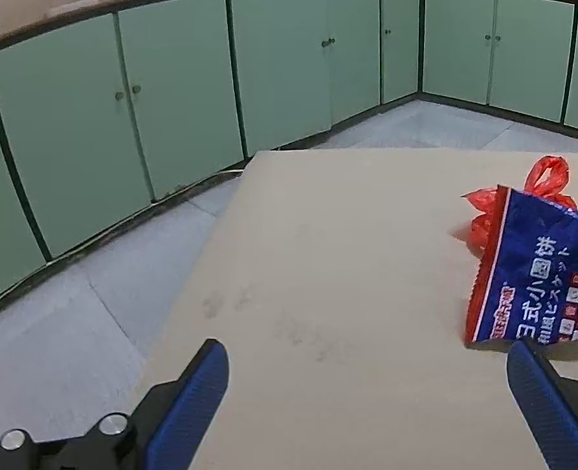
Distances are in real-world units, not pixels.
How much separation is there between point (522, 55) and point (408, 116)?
727mm

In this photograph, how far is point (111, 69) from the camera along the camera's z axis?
1.069 meters

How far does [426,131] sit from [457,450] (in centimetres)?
187.8

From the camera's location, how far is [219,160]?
4.905 feet

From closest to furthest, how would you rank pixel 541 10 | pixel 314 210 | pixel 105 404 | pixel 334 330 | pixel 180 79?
1. pixel 334 330
2. pixel 314 210
3. pixel 105 404
4. pixel 180 79
5. pixel 541 10

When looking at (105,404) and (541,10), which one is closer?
(105,404)

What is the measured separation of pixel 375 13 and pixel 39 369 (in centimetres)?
200.4

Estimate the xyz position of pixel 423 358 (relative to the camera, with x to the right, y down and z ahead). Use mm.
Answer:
(70, 67, 196)

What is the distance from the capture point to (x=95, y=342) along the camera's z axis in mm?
916

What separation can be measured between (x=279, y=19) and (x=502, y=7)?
3.981ft

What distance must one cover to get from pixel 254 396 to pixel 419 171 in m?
0.273

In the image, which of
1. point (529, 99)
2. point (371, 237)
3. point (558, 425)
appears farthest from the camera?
point (529, 99)

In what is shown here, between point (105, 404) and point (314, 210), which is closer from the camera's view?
point (314, 210)

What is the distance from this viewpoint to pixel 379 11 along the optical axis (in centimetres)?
175.1

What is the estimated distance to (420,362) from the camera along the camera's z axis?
0.194 m

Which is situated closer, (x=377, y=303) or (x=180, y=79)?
(x=377, y=303)

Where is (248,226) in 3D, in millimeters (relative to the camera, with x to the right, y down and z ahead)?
(-33, -6, 323)

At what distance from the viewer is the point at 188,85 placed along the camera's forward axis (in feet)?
4.192

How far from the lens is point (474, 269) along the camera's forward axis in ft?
0.809

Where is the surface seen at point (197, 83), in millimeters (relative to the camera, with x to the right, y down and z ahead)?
(-336, -520, 1299)

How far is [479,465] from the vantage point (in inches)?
5.48

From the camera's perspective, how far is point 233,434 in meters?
0.174

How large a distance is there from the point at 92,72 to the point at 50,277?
25.91 inches
